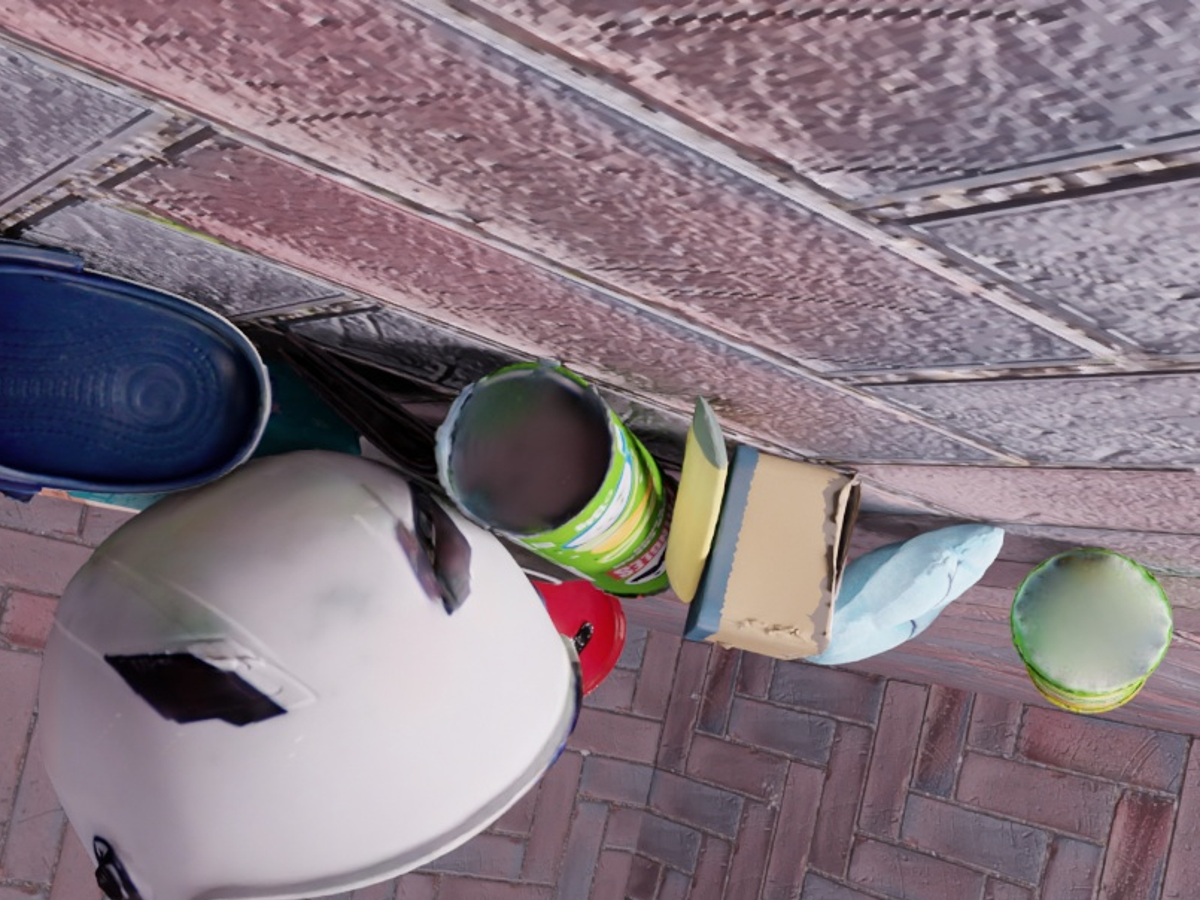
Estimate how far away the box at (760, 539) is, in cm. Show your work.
Endpoints: (796, 461), (752, 652)
True size ≈ 9.5 cm
Size in the image = √((796 - 752)² + (652 - 461)²) = 196 px
Focal length ≈ 1370 px
Distance = focal length × true size / size in the image = 1370 × 9.5 / 196 = 66.4 cm
